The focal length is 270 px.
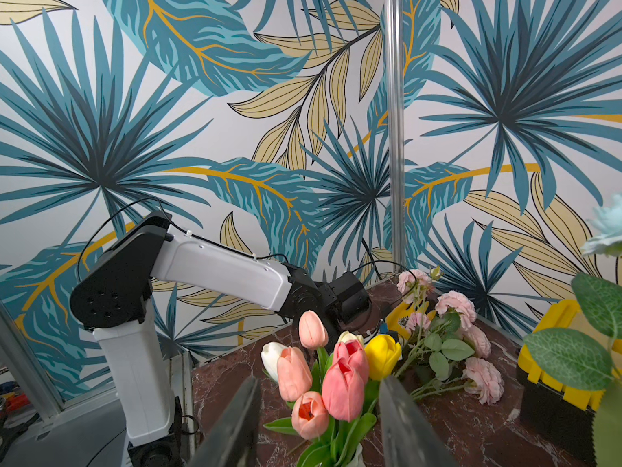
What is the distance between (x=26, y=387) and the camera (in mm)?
616

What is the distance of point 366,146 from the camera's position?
32.40 inches

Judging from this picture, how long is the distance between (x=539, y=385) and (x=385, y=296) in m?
0.463

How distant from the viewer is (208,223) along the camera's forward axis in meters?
0.695

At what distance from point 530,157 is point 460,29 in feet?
1.002

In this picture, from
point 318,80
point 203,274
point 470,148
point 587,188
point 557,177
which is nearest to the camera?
point 203,274

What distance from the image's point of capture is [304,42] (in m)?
0.660

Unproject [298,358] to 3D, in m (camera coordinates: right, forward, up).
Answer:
(-0.012, 0.278, -0.118)

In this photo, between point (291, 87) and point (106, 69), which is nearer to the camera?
point (106, 69)

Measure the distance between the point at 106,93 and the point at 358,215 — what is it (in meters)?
0.678

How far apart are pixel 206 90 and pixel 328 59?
0.312 meters

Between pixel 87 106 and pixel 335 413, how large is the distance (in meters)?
0.656

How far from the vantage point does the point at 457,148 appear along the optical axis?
0.685 metres

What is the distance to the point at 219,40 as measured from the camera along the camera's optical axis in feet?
1.934

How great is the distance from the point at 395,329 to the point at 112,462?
65.0 centimetres

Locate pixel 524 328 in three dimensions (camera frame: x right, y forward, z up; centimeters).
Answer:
(51.4, 64.6, -21.3)

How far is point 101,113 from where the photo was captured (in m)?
0.548

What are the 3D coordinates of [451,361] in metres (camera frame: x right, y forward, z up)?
(0.286, 0.552, -0.243)

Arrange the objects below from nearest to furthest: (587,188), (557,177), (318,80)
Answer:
1. (587,188)
2. (557,177)
3. (318,80)

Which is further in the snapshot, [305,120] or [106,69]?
[305,120]

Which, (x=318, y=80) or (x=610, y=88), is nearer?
(x=610, y=88)

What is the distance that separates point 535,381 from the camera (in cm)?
41.3

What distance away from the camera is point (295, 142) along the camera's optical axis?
72.5 centimetres
